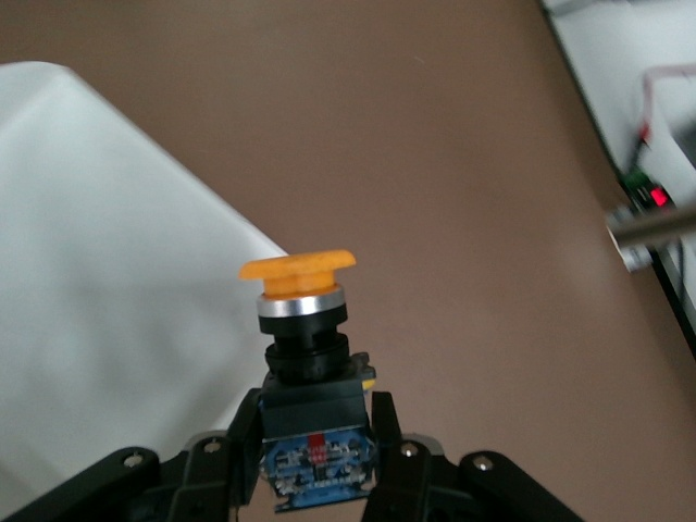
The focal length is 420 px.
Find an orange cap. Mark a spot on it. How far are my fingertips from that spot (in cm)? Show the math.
Where the fingertips would meet: pixel (323, 415), depth: about 16.4 cm
Orange cap: pixel (300, 274), depth: about 13.4 cm
Ahead = object depth - fingertip depth = 13.4 - 16.4 = -3.0 cm
Right of the fingertips: about -0.5 cm
Down from the fingertips: about -5.6 cm
Straight-line distance = sqrt(ahead^2 + right^2 + down^2) = sqrt((-3.0)^2 + (-0.5)^2 + (-5.6)^2) = 6.4 cm
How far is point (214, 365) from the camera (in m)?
0.295
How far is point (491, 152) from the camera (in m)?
0.548
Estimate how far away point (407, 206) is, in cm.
52.9
